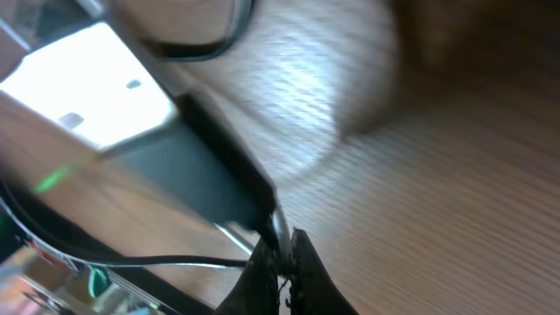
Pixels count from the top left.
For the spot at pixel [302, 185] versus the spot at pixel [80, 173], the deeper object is the spot at pixel [80, 173].
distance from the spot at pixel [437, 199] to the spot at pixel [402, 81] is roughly forty-eight millimetres
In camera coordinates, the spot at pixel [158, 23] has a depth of one hundred four millimetres.
